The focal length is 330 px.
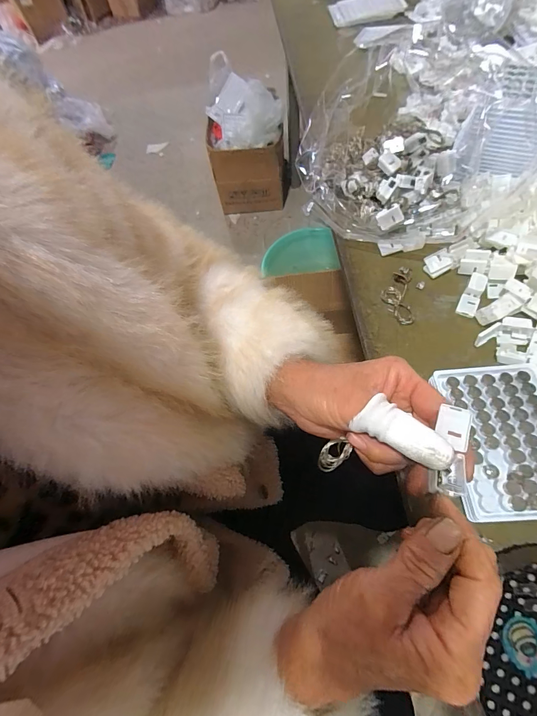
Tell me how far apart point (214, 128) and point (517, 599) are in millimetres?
1571

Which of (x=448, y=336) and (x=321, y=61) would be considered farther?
(x=321, y=61)

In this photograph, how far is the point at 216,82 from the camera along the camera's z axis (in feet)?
4.253

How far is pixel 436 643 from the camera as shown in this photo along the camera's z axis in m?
0.158

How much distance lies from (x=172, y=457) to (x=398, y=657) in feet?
0.539

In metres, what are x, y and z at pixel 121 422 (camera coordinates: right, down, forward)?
(-0.088, 0.038, 0.196)

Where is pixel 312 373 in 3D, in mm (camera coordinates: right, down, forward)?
(33, 11, 248)

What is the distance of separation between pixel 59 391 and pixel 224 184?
4.689ft

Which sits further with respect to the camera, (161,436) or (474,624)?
(161,436)

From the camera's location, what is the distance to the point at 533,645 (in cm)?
23.8

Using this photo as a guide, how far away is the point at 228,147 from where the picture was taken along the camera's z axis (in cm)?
123.9

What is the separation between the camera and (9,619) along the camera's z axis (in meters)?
0.139

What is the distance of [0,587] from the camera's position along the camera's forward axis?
0.146 meters

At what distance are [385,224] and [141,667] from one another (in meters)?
0.450

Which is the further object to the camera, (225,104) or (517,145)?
(225,104)

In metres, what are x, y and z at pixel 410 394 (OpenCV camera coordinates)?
(0.099, 0.026, 0.229)

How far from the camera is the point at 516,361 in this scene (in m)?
0.321

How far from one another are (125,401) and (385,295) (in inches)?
12.09

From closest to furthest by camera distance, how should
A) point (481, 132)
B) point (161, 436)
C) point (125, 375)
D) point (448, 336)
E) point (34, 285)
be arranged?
point (34, 285) < point (125, 375) < point (161, 436) < point (448, 336) < point (481, 132)

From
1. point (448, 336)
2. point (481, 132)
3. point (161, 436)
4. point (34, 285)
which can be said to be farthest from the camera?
point (481, 132)

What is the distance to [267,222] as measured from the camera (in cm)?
149.1

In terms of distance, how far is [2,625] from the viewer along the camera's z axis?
0.137 m

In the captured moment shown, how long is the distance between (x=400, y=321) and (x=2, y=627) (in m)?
0.380
